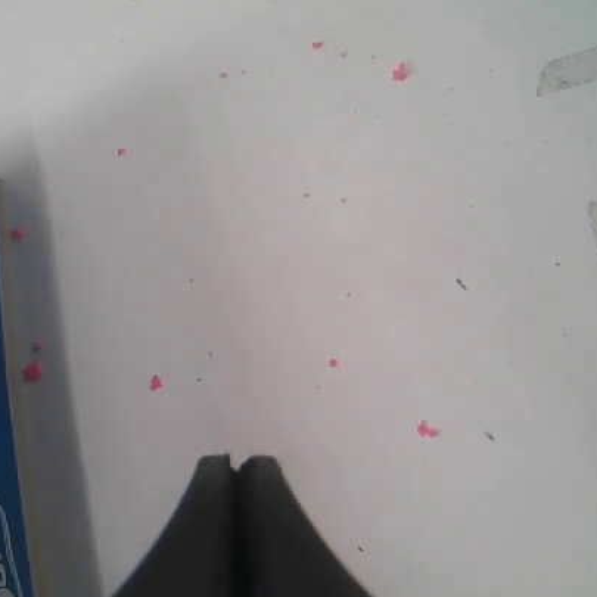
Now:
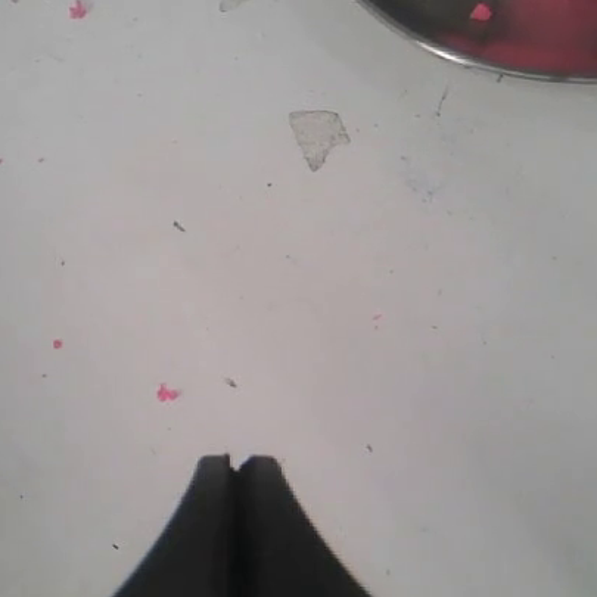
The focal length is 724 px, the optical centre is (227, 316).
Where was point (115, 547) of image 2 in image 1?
[360, 550]
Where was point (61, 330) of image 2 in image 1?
[337, 352]
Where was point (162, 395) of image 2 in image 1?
[422, 430]
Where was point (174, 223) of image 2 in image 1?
[457, 280]
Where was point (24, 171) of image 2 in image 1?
[326, 208]
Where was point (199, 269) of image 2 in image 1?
[475, 327]
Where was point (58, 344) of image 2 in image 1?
[333, 363]
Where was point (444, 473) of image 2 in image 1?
out of view
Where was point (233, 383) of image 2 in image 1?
[491, 437]
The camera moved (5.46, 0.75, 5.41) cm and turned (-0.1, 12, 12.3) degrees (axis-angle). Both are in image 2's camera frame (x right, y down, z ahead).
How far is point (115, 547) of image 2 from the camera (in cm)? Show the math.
In image 1: (360, 550)
Lens distortion: small
With the camera's turn undone = (360, 550) rotated by (0.1, -12, -12.3) degrees = (253, 526)
Shift in x = 253 - 115 = 138 px
Pixels from centre = 253 - 227 = 26 px
Depth = (focal length * move right - pixels from centre * move ahead) / shift = (724 * 5.46 - 26 * 5.41) / 138 = (3953.04 - 140.66) / 138 = 3812.38 / 138 = 27.6 cm
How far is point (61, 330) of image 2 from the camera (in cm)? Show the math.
In image 1: (337, 352)
Lens distortion: small
With the camera's turn undone = (337, 352) rotated by (0.1, -12, -12.3) degrees = (191, 343)
Shift in x = 191 - 61 = 130 px
Pixels from centre = 191 - 227 = -36 px
Depth = (focal length * move right - pixels from centre * move ahead) / shift = (724 * 5.46 - (-36) * 5.41) / 130 = (3953.04 - (-194.76)) / 130 = 4147.8 / 130 = 31.9 cm
